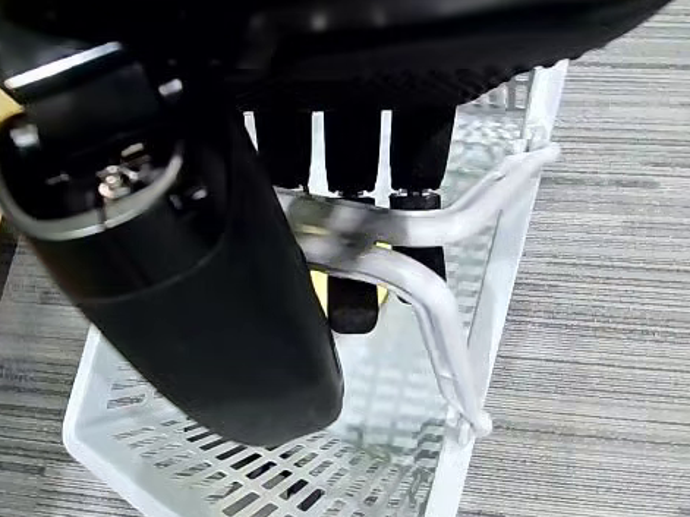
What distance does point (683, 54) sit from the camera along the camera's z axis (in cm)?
72.9

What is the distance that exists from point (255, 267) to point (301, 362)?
0.096ft

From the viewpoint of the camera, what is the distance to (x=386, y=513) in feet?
1.023

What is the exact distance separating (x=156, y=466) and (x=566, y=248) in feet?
1.898

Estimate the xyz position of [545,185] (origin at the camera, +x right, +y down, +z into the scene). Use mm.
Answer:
(295, -109, 671)

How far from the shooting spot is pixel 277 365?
8.8 cm

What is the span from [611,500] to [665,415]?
0.123 metres

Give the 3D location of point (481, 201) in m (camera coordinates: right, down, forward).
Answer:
(0.037, -0.016, 0.122)

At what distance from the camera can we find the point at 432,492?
0.730ft

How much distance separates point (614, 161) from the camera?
0.677 meters

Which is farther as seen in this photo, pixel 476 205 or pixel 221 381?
pixel 476 205

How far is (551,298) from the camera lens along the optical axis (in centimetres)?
61.8

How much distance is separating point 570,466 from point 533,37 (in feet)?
2.031

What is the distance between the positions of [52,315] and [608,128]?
35.18 inches

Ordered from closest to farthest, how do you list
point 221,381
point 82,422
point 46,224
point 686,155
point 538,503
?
point 46,224 < point 221,381 < point 82,422 < point 538,503 < point 686,155

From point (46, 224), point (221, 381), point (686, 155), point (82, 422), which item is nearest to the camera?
point (46, 224)

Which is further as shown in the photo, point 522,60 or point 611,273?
point 611,273

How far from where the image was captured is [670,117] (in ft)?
2.280

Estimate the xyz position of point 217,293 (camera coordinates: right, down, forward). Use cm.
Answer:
(-2.0, 0.6, 6.9)

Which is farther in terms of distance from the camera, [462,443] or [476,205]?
[462,443]

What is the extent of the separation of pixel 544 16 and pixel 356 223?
2.18 inches

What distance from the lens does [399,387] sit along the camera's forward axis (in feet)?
1.393

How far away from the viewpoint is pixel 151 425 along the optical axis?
1.067 ft
